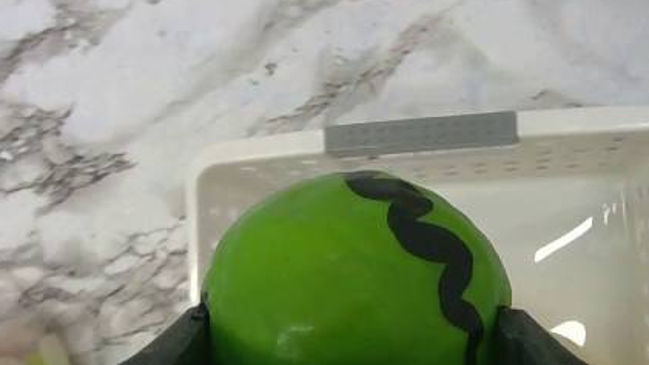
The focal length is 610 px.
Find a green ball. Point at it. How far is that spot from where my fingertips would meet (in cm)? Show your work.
Where the fingertips would meet: at (369, 323), depth ≈ 14.9 cm
Green ball: at (355, 293), depth ≈ 11.8 cm
Ahead = object depth − fingertip depth = 11.8 − 14.9 = -3.1 cm
Right of the fingertips ≈ -0.2 cm
Down from the fingertips ≈ -1.0 cm
Straight-line distance = √(ahead² + right² + down²) = √((-3.1)² + (-0.2)² + (-1.0)²) = 3.3 cm
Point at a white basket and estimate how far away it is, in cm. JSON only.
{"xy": [581, 194], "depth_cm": 31.2}
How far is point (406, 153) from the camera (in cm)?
26.3
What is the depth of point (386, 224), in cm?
12.7
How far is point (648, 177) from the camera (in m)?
0.268
